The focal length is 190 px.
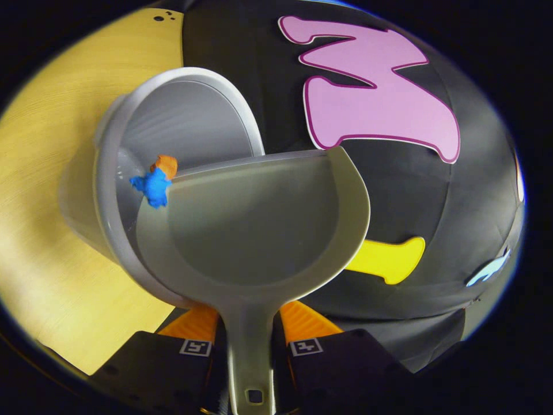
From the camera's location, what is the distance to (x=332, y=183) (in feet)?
0.52

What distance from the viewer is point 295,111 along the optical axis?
0.28 m

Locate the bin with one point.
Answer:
(179, 115)

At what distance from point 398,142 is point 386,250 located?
0.785 feet

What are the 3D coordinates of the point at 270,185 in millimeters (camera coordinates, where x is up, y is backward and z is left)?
(22, -158, 5)

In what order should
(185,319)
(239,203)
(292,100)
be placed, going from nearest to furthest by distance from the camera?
(185,319)
(239,203)
(292,100)

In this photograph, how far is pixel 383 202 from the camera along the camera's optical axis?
292mm

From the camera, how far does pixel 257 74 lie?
253 millimetres

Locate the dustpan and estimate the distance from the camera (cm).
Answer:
(254, 231), 14.6 cm

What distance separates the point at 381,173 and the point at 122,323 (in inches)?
24.09

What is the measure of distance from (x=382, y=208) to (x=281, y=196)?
239 mm

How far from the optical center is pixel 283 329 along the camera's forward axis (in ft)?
0.26

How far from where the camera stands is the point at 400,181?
10.34 inches

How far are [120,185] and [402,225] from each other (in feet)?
1.51

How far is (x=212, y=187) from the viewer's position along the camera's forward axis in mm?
158

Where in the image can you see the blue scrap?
(151, 188)

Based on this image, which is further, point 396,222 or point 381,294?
point 381,294

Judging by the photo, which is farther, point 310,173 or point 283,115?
point 283,115

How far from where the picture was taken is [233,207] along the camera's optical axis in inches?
6.02

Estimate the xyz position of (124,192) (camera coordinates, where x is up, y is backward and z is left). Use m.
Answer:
(0.023, -0.169, 0.185)
